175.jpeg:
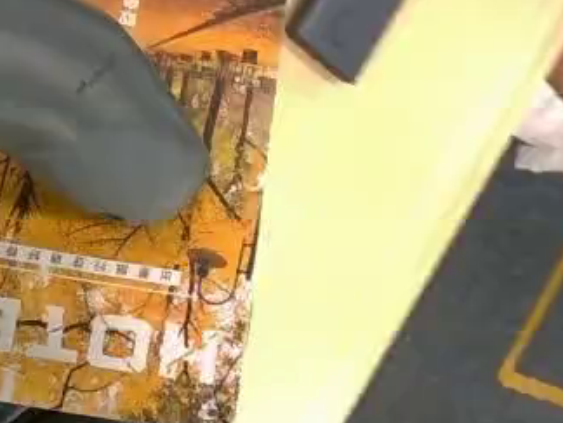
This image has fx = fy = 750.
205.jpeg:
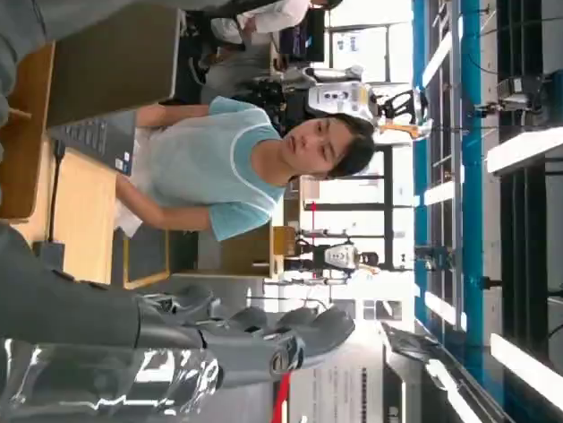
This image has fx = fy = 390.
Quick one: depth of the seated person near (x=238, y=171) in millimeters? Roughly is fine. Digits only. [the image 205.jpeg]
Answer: 1079
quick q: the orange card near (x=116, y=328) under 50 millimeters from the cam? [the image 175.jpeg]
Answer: No.
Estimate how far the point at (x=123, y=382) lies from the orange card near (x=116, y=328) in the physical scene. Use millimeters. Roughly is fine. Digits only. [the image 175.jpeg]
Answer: 8
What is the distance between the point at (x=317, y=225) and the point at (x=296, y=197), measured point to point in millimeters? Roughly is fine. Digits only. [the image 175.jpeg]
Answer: 28
